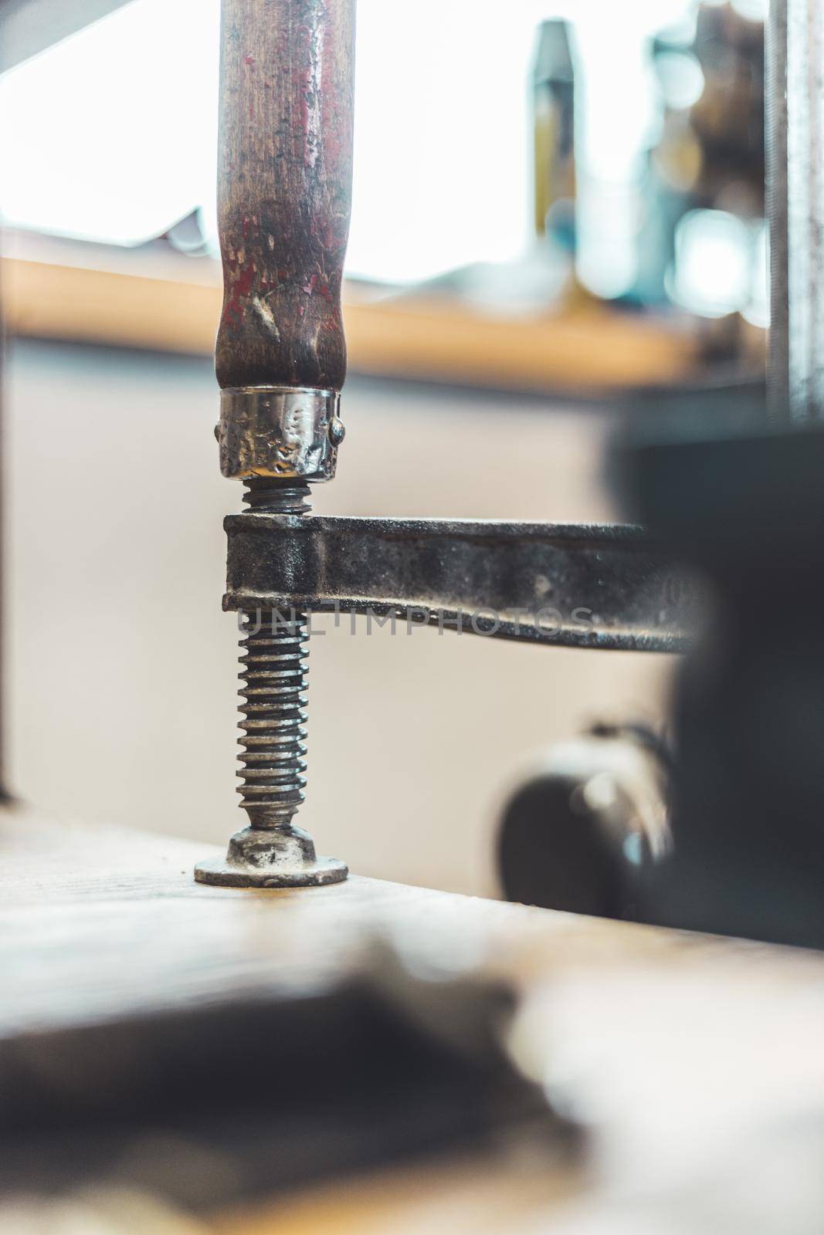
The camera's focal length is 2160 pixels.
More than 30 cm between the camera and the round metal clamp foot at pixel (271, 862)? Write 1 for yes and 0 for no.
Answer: 1
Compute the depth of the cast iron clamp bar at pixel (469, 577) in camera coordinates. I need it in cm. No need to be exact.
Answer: 42 cm
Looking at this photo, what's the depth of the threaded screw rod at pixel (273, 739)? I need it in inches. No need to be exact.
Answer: 19 in
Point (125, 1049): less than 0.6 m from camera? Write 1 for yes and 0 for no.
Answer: 1
